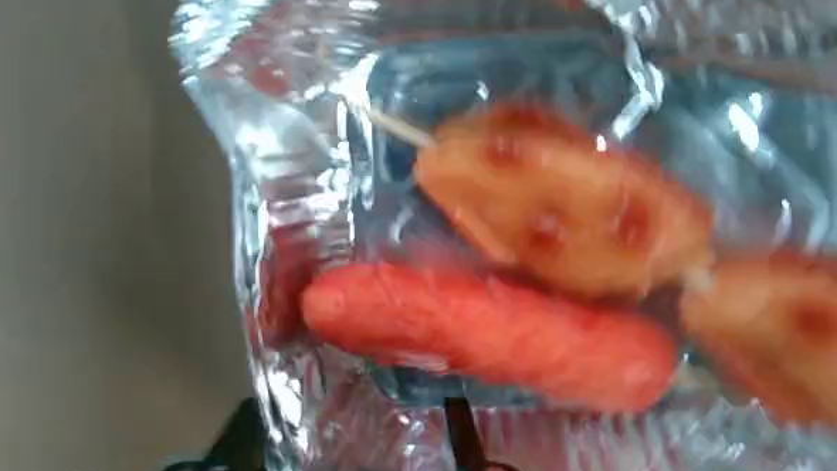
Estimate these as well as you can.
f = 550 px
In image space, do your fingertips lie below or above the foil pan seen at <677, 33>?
Below.
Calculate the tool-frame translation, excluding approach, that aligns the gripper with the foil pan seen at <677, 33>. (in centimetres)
Right 8.8 cm, then up 10.9 cm.
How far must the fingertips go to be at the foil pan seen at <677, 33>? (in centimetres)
About 14.0 cm.
